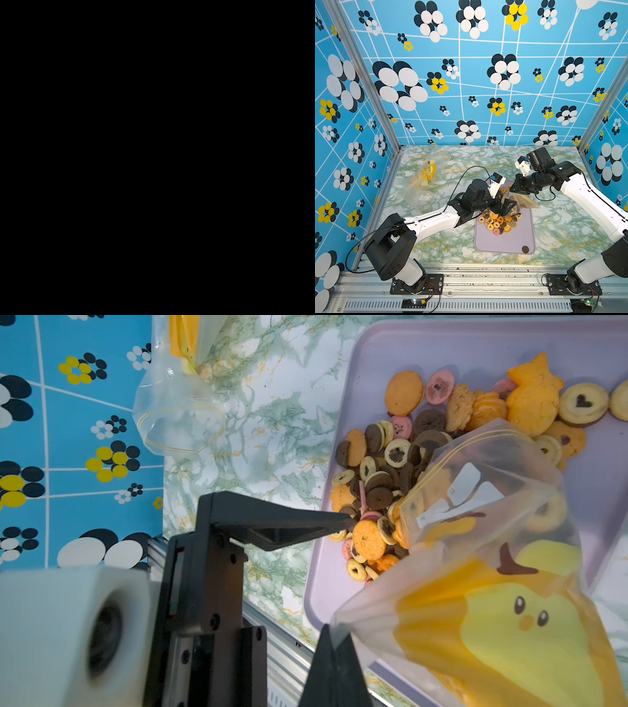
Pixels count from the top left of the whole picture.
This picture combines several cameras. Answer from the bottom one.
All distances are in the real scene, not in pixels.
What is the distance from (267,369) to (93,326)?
0.41 metres

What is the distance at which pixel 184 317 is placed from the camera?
351mm

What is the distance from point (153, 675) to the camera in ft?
0.39

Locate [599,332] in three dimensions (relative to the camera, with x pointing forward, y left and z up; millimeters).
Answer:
(172, -222, 130)

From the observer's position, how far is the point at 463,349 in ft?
0.73

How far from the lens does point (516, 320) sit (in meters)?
0.20

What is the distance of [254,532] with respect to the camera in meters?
0.16

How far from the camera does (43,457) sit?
50.0cm

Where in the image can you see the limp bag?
(495, 512)

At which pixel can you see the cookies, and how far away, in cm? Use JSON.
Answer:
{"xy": [380, 497], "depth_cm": 25.5}

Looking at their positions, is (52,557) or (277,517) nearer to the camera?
(277,517)

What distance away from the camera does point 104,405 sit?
0.55 meters

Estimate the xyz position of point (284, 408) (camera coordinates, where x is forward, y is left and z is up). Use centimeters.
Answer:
(36.1, 4.3, 14.3)

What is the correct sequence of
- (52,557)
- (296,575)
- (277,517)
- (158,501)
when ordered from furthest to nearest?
(158,501) → (52,557) → (296,575) → (277,517)

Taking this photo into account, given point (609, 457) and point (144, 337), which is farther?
point (144, 337)

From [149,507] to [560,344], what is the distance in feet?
2.65

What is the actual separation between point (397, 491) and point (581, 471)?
0.487 feet

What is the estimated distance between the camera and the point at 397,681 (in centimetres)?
30.3

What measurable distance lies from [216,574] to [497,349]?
0.946ft
